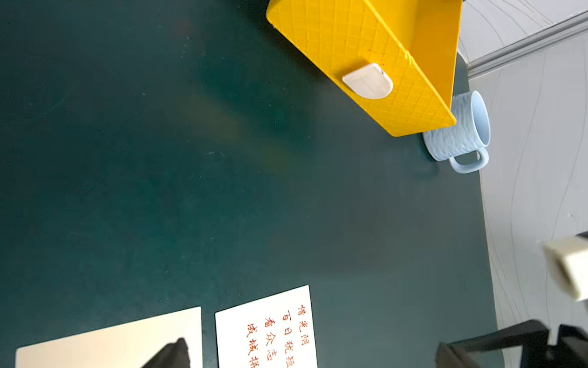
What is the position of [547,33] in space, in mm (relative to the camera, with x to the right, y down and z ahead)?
(578, -320, 643)

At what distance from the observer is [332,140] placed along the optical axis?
35.0 centimetres

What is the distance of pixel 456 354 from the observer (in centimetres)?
8.0

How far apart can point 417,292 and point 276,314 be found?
0.260 metres

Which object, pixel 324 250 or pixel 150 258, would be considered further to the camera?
pixel 324 250

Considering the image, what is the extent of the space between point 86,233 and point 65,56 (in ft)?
0.343

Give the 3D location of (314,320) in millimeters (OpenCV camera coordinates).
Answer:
(22, 129, 288)

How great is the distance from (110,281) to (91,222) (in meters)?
0.036

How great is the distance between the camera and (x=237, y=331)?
0.773ft

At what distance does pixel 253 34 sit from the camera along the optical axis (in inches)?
11.78

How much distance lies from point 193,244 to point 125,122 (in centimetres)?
9.2

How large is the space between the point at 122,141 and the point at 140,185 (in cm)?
2.9

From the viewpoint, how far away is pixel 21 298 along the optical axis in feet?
0.539

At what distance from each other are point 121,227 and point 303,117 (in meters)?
0.200

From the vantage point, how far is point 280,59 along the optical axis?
31.6 centimetres

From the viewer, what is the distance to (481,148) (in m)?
0.478

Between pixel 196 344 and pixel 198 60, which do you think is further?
pixel 198 60

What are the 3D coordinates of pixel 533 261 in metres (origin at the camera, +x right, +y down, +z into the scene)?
(0.534, 0.161, 0.611)

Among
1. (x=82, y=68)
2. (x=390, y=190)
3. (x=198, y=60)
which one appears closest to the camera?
(x=82, y=68)

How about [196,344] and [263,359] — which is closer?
[196,344]

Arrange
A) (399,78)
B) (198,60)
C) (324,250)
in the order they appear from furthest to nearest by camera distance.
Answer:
(324,250) > (198,60) > (399,78)

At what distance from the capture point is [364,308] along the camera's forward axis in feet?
1.112

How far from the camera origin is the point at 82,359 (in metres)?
0.175
